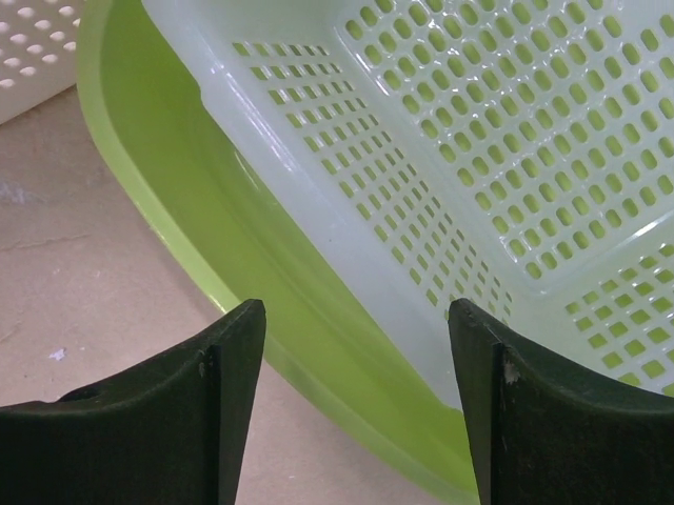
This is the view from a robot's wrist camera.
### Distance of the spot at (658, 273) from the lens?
20.4 cm

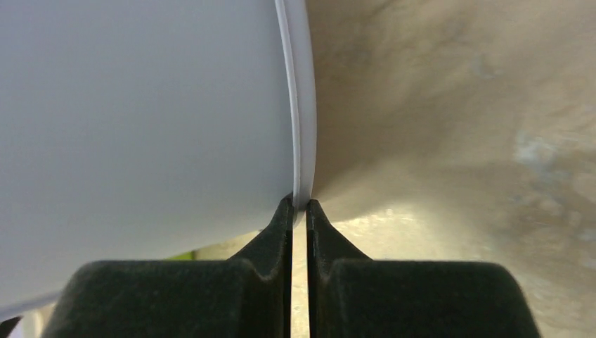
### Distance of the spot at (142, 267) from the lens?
3.5 cm

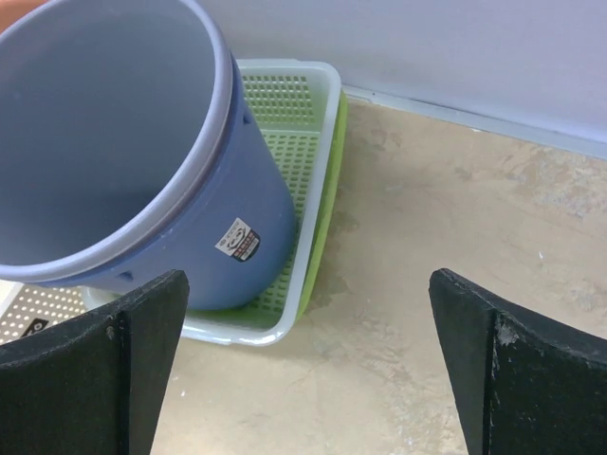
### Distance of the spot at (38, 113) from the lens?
37.5 cm

